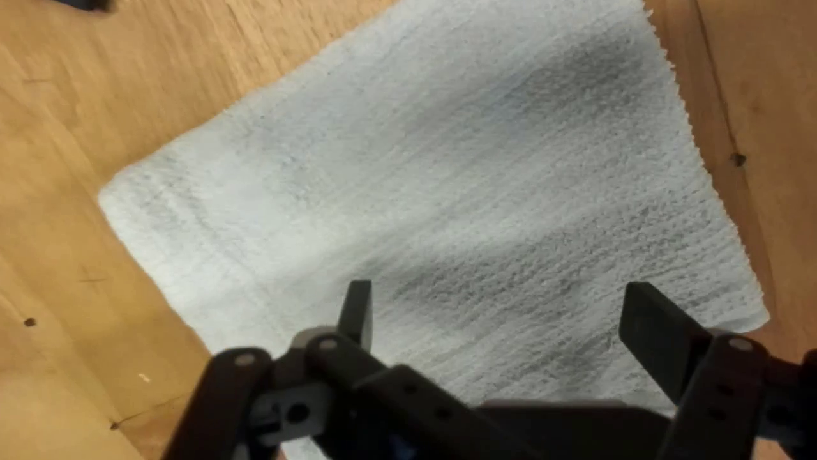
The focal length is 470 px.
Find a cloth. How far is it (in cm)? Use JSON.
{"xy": [461, 165], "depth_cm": 18.3}
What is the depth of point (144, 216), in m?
0.194
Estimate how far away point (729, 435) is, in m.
0.077
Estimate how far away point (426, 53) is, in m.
0.170
